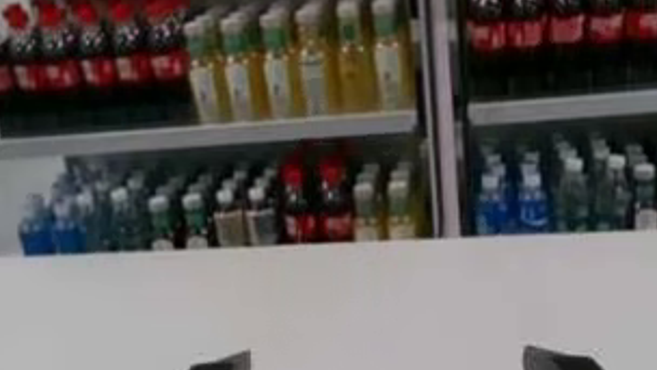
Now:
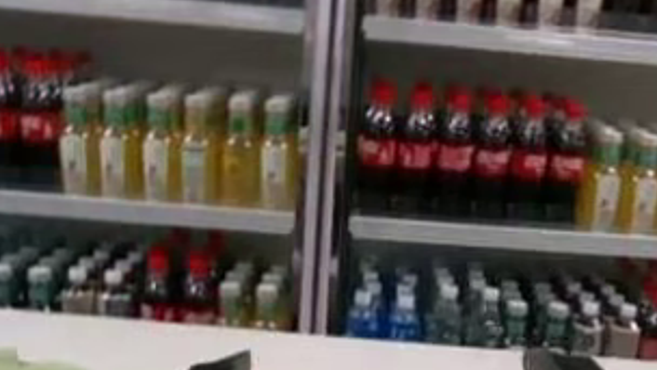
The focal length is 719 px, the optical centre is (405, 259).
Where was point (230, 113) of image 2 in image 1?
[339, 21]
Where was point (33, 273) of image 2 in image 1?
[186, 201]
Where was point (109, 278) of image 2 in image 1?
[252, 195]
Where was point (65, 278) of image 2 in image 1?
[215, 201]
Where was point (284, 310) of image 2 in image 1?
[416, 203]
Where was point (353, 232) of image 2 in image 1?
[472, 120]
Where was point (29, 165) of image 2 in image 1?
[166, 102]
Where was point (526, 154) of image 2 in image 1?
[640, 14]
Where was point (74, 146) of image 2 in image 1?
[202, 77]
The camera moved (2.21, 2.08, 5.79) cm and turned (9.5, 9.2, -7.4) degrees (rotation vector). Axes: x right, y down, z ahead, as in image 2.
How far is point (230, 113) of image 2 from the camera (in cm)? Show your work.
In image 1: (339, 21)
Lens distortion: small
With the camera's turn undone = (339, 21) rotated by (-9.5, -9.2, 7.4) degrees = (249, 130)
Disparity in x = 249 − 230 = 19 px
Pixels from centre = 249 − 405 = -156 px
Depth = (focal length × move right − pixels from centre × move ahead) ÷ disparity = (719 × 2.21 − (-156) × 5.79) ÷ 19 = (1588.99 − (-903.24)) ÷ 19 = 2492.23 ÷ 19 = 131.2 cm
